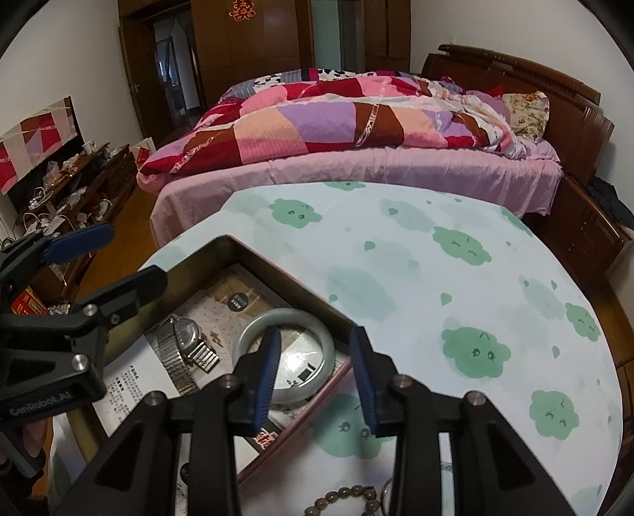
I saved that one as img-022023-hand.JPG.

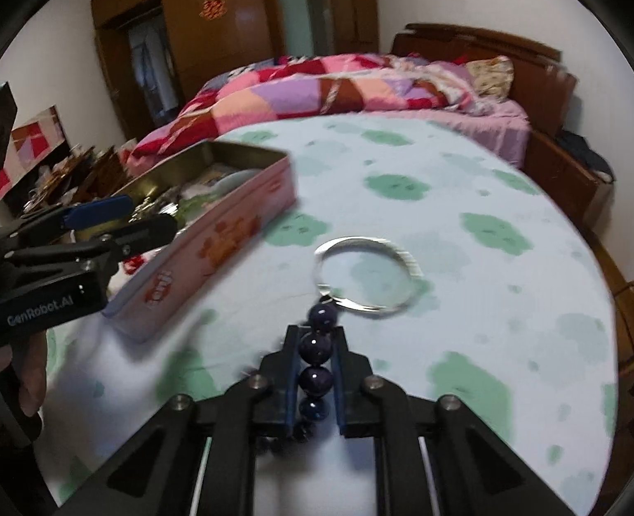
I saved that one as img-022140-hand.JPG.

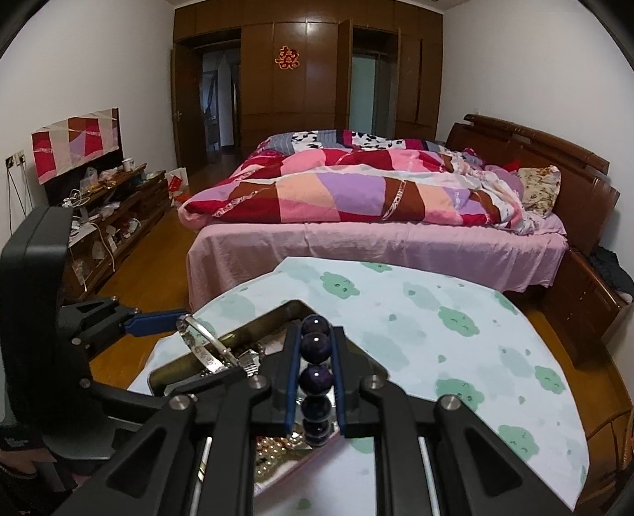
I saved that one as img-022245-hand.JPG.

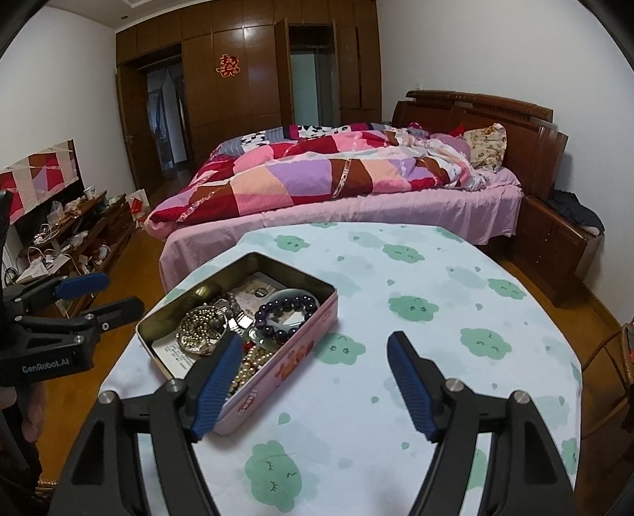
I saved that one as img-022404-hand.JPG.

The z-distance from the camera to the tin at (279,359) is 21.3 cm.
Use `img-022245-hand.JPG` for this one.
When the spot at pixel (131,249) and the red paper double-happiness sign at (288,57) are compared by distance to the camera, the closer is the spot at pixel (131,249).
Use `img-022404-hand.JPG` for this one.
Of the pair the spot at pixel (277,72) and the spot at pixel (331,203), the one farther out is the spot at pixel (277,72).
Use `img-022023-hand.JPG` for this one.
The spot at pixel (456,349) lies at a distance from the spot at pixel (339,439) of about 11.1 cm.
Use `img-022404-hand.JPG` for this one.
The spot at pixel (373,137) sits 135.1 cm from the camera.
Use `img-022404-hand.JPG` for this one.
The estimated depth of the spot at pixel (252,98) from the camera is 268.1 cm.
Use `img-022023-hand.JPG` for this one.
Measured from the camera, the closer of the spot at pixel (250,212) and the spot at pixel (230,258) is the spot at pixel (230,258).
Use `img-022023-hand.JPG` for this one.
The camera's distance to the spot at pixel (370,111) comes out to 77.4 cm.
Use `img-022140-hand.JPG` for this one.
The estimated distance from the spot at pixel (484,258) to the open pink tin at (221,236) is 20.3 cm.
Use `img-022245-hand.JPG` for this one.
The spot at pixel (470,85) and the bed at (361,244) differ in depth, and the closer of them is the bed at (361,244).
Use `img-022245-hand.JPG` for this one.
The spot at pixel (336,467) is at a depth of 17.3 cm.
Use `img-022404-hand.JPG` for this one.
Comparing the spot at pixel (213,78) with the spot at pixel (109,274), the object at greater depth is the spot at pixel (213,78).
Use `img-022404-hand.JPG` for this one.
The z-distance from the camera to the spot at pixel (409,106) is 226.9 cm.
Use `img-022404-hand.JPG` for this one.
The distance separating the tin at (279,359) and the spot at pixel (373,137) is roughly 144.1 cm.
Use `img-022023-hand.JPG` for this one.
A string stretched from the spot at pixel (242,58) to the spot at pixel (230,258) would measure 315.6 cm.
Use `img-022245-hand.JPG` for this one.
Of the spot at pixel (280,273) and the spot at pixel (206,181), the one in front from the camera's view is the spot at pixel (280,273).
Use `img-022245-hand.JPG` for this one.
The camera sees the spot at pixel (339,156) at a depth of 111.7 cm.
